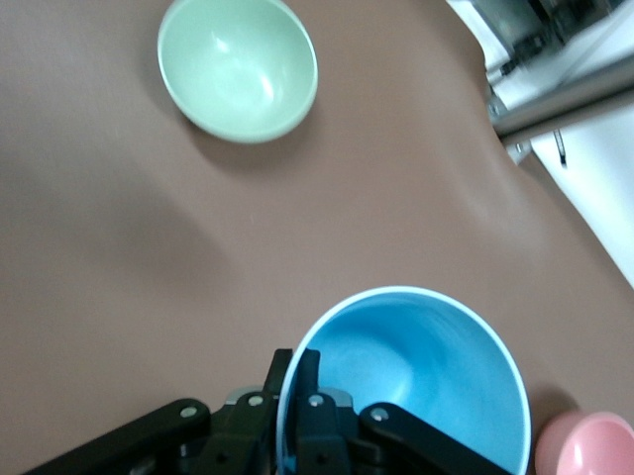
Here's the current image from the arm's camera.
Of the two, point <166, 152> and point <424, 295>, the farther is point <166, 152>.
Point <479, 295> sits 0.45 metres from the camera.
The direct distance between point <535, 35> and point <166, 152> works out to 0.44 metres.
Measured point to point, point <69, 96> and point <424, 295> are 0.35 metres apart.
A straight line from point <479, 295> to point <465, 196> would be 0.12 metres long.
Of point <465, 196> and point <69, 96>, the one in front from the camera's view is point <69, 96>.
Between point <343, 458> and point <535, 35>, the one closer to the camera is point <343, 458>.
